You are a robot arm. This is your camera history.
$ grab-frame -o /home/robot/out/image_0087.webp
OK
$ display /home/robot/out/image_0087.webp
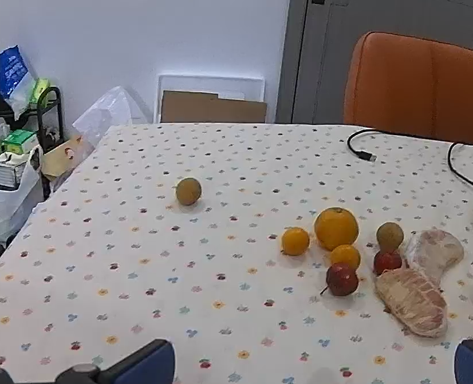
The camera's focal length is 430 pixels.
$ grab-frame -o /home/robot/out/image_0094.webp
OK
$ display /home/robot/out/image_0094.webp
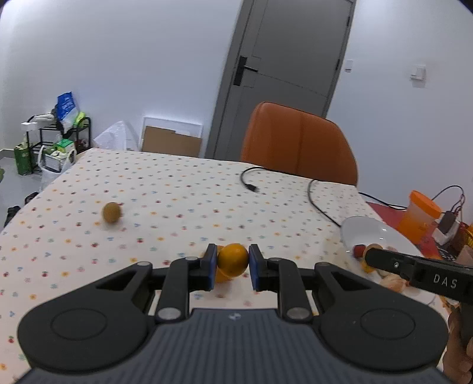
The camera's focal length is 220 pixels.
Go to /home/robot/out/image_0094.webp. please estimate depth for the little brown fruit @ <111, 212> Close to 9.7 in.
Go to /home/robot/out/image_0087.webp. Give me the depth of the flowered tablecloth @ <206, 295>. That's 12.2 in.
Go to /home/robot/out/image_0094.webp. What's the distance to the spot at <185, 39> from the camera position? Depth: 49.2 in.
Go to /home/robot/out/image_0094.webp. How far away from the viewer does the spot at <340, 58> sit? 53.9 in or so.
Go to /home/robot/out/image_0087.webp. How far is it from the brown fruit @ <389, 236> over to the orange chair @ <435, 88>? About 22.0 in.
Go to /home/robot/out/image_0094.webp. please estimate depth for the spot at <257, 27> Roughly 48.8 in from the viewpoint.
